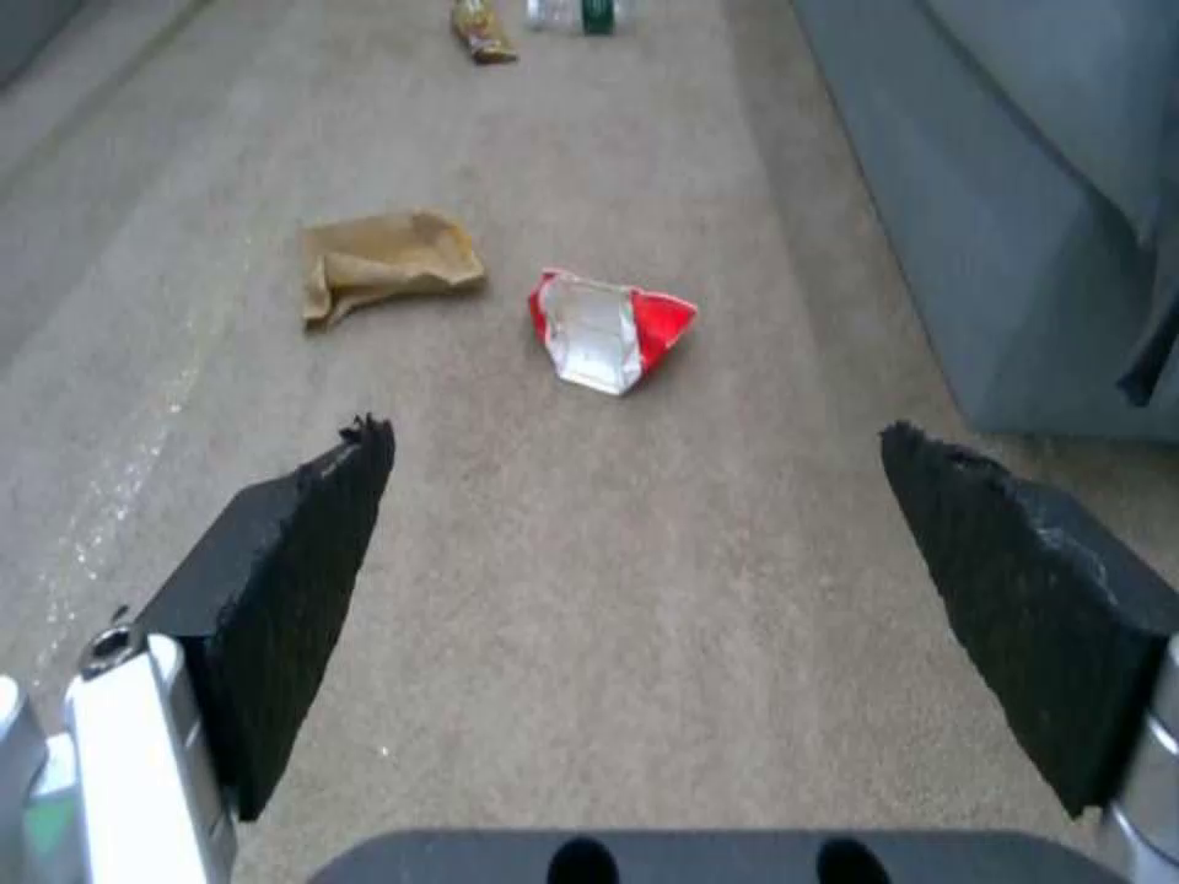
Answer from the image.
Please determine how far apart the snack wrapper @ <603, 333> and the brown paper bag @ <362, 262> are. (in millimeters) Straight-line distance, the snack wrapper @ <603, 333> to the brown paper bag @ <362, 262>: 247 millimetres.
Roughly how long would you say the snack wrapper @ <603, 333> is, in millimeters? Tip to tip, the snack wrapper @ <603, 333> measures about 132 millimetres.
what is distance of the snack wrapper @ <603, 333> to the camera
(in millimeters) The camera is separated from the snack wrapper @ <603, 333> by 529 millimetres.
